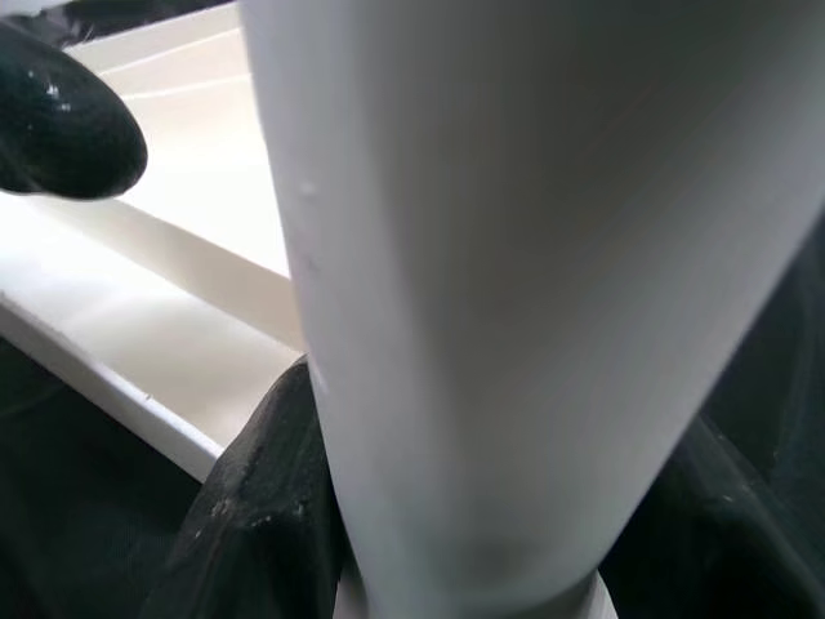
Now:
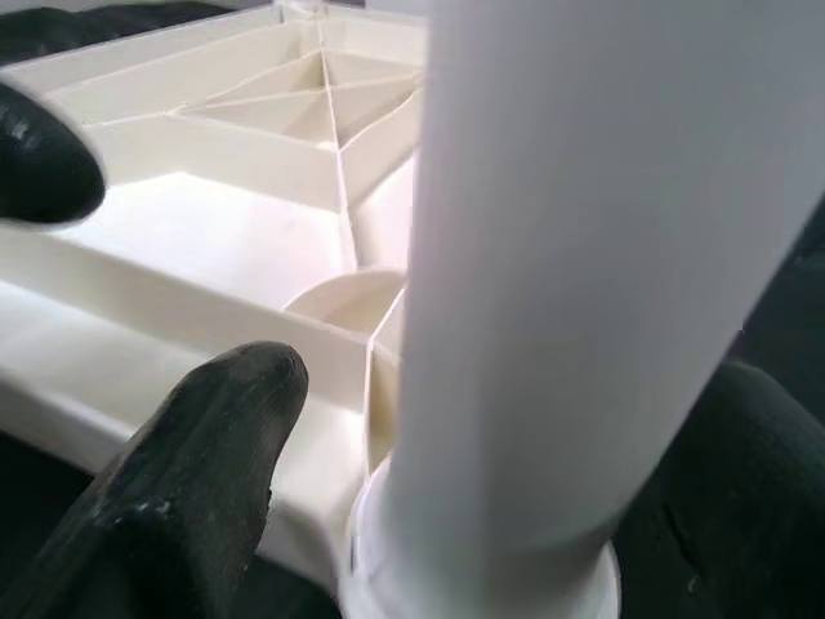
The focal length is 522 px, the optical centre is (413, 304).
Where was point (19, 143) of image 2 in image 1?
[59, 108]
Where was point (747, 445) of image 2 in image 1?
on the gripper
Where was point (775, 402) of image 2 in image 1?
on the gripper
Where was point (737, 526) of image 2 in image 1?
on the gripper
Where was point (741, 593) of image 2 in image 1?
on the gripper
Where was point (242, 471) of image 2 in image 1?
on the gripper
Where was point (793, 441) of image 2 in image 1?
on the gripper
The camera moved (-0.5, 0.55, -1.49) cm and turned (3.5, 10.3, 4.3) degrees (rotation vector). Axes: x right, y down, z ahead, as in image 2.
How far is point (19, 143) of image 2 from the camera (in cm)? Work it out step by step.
In image 1: (59, 108)
Lens distortion: small
Without the rotation = (59, 108) rotated by (-3.5, -10.3, -4.3) degrees = (-104, 150)
Parallax in x = -104 - 19 = -123 px
Pixels from centre = -104 - 413 = -517 px
Depth = (focal length * move right - pixels from centre * move ahead) / parallax = (522 * (-0.5) - (-517) * (-1.49)) / (-123) = (-261 - 770.33) / (-123) = -1031.33 / (-123) = 8.4 cm
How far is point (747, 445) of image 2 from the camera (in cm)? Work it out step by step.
In image 1: it moves with the camera, so can't triangulate
Depth ≈ 6.5 cm
